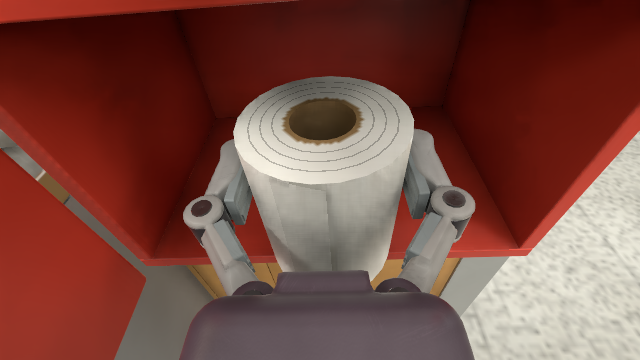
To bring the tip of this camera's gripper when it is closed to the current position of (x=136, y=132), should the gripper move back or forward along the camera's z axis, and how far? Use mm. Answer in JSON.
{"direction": "forward", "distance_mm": 37}

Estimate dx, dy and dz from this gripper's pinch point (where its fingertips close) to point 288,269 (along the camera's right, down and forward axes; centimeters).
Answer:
(-1.6, 5.0, 0.7)

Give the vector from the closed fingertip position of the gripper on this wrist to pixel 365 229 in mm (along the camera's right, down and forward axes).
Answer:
(13, 27, -23)

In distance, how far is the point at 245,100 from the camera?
25.0cm

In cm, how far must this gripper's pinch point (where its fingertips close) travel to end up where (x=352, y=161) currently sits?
3.9

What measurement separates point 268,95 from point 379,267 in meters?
0.090

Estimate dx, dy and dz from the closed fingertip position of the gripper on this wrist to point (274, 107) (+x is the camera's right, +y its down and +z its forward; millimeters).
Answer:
(-19, -16, -16)

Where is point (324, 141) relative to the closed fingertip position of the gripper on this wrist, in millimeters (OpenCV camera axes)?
(-1, -1, -31)

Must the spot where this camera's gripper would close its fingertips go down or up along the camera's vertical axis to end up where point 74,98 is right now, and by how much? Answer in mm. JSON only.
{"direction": "up", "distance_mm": 23}

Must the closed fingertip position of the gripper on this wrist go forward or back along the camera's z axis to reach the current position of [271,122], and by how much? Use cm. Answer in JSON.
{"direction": "back", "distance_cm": 2.3}

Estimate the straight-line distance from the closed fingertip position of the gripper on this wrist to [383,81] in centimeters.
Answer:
14.5

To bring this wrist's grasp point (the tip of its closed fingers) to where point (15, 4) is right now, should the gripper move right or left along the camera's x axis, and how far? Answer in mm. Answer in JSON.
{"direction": "left", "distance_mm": 78}

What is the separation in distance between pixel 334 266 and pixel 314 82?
7.3 cm

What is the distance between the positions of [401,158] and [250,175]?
0.046 m

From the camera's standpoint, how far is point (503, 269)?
1.084 m

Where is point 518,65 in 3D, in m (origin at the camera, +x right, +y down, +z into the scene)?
(0.102, -0.059, 0.147)

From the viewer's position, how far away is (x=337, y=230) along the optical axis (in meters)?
0.092

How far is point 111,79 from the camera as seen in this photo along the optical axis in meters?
0.140

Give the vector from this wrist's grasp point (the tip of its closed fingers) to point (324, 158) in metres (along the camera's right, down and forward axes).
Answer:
(-0.001, 0.004, -0.037)

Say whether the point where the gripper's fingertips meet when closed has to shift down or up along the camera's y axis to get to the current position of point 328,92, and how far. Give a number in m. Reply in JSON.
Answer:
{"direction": "up", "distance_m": 0.022}
